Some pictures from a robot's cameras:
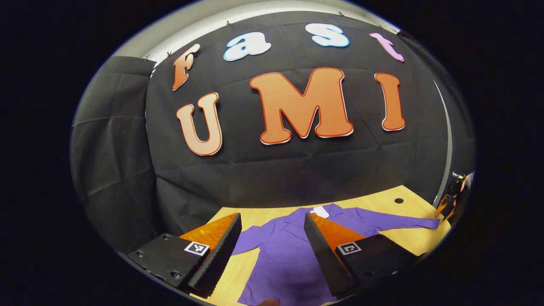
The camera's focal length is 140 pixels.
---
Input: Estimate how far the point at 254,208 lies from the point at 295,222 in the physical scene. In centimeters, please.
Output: The distance is about 28.3 centimeters.
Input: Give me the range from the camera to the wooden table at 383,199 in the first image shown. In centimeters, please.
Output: Roughly 49.3 centimeters.
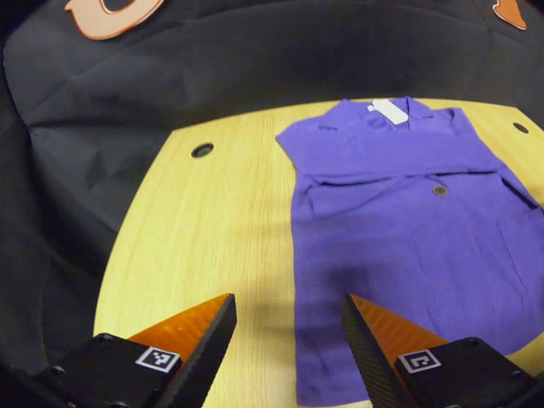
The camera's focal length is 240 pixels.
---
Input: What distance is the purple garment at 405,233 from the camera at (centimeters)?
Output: It's roughly 26.5 centimeters from the lens.
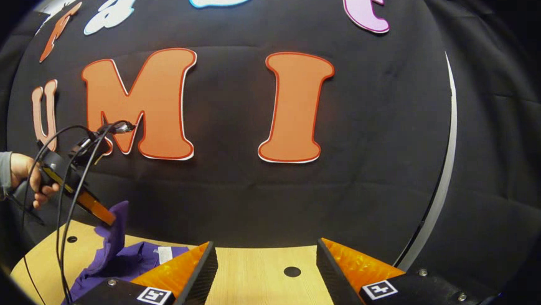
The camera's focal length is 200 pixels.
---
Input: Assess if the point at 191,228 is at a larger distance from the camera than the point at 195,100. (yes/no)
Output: yes
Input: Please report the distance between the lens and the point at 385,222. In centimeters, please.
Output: Estimated at 60.9 centimeters.
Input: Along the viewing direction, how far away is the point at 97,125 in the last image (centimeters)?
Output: I'd say 36.9 centimeters.
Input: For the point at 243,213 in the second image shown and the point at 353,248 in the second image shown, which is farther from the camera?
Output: The point at 243,213 in the second image shown is more distant.
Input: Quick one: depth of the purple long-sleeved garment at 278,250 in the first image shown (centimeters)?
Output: 37.3 centimeters, roughly.
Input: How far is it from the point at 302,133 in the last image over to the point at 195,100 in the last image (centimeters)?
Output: 26.3 centimeters
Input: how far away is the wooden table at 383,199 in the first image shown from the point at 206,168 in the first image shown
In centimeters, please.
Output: They're about 95.6 centimeters apart.
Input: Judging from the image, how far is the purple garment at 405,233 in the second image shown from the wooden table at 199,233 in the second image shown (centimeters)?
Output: Close to 29.9 centimeters.
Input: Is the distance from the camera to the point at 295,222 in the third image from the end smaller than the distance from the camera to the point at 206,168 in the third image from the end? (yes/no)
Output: yes
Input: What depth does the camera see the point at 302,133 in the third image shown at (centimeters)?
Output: It's about 47.2 centimeters away.
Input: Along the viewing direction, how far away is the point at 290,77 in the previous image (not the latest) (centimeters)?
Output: It's roughly 46.4 centimeters from the lens.
